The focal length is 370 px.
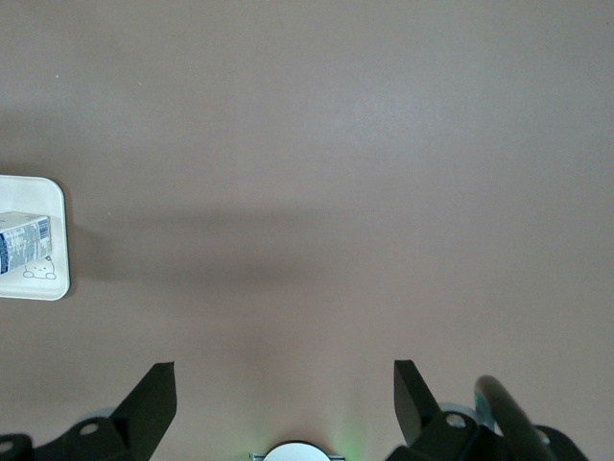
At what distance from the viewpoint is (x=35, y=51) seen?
0.59 m

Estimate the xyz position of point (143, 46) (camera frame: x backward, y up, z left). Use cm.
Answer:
(-57.8, 29.1, 26.1)

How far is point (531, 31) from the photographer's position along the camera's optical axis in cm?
55.1

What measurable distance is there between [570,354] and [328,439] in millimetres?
467

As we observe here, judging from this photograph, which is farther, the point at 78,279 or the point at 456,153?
the point at 78,279

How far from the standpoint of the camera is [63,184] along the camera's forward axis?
2.062ft

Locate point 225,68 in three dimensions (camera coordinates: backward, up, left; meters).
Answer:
(-0.580, 0.256, 0.131)

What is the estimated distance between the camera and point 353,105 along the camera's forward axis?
58.3cm

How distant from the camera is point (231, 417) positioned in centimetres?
70.8

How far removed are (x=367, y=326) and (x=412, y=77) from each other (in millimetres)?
418

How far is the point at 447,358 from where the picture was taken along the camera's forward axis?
664 mm

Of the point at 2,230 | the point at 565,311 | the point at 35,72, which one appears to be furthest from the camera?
the point at 565,311

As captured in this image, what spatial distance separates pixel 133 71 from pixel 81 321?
0.45 m

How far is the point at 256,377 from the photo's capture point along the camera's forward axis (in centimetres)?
68.8

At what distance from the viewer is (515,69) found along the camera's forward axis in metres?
0.56

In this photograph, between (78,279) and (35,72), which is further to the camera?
(78,279)

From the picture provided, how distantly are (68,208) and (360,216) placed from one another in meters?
0.50
